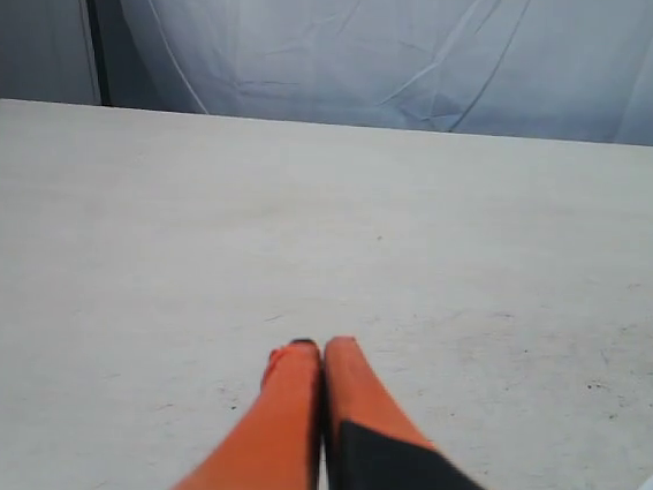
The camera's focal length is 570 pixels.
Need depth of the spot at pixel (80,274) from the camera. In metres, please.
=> Estimated at 0.422 m.
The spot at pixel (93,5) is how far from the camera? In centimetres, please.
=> The spot at pixel (93,5) sits about 73.9 cm away.
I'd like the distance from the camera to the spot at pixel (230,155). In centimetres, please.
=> It's about 61.3 cm away.
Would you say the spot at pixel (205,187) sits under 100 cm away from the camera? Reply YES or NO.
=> YES
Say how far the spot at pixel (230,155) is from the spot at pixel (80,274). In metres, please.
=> Around 0.239 m, point to point.
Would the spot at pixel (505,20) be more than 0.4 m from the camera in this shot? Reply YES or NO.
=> YES
